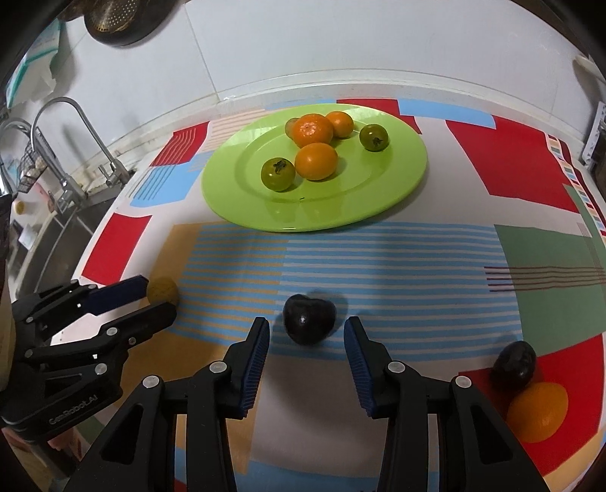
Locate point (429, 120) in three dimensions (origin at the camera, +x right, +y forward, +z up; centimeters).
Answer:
(16.1, 23.5, 18.3)

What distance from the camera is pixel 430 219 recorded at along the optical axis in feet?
0.51

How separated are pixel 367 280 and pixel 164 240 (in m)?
0.19

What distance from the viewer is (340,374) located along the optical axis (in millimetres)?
114

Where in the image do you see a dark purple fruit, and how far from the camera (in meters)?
[310,318], 0.112 meters

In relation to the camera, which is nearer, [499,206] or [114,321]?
[114,321]

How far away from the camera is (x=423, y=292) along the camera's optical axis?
12.9 cm

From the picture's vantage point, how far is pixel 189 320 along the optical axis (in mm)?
146

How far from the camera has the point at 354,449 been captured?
0.293 feet

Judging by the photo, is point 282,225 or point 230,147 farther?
point 230,147

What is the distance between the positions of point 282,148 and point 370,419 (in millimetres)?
249

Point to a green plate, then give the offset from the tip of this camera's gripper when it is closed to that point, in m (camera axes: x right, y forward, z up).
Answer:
(234,189), offset (-0.065, 0.066, 0.100)

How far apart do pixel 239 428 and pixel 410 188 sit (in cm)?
19.0

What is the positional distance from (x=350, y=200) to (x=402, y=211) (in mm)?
43

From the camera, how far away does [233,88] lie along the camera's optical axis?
10.98 inches

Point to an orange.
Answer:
(539, 411)

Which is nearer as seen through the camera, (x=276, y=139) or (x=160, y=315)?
(x=160, y=315)

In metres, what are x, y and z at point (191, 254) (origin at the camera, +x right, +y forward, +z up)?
(-0.096, 0.179, 0.005)

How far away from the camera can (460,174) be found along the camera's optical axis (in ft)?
0.58

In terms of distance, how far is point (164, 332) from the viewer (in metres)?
0.14
